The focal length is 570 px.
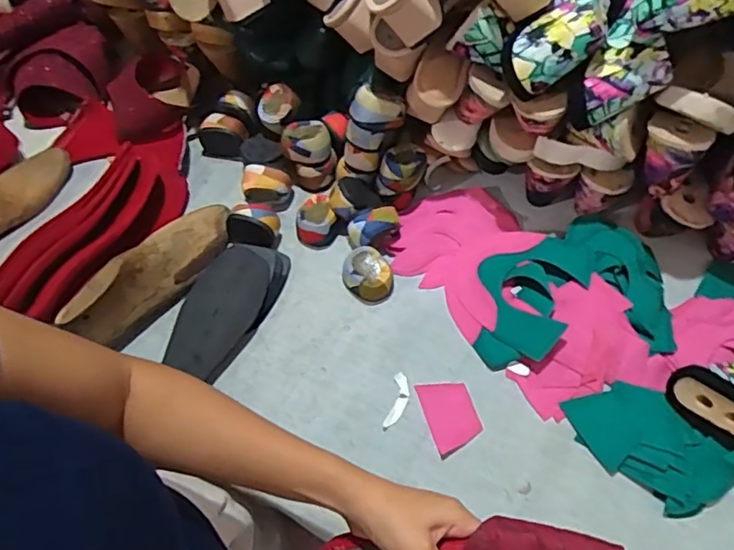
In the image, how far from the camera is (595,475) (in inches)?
22.87

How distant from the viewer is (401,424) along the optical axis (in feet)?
2.014

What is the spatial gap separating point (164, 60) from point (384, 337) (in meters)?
0.532

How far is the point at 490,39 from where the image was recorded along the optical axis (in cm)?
57.9

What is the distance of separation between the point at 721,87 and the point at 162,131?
0.683 m

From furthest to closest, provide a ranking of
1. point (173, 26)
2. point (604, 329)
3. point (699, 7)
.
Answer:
point (173, 26), point (604, 329), point (699, 7)

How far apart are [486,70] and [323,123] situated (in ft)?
0.757

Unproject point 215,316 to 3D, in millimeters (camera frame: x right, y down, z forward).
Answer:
(-174, 48, 659)

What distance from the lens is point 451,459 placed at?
59.4 cm

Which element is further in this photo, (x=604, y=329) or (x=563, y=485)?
(x=604, y=329)

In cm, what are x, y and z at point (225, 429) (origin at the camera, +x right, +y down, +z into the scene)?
(-10.2, 11.2, 41.5)

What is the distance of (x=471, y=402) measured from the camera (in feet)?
2.036

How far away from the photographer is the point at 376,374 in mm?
640

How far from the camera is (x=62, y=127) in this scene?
827mm

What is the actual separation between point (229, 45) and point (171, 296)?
0.354 metres

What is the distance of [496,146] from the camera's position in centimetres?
69.2

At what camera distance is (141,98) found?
0.768 meters

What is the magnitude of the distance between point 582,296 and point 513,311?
7.9 cm

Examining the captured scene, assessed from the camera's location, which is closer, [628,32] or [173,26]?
[628,32]

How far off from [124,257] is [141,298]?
0.174ft

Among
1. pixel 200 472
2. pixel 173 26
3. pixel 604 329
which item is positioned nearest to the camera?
pixel 200 472

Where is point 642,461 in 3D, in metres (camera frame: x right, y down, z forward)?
(0.278, 0.188, 0.578)

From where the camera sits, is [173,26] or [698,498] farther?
[173,26]
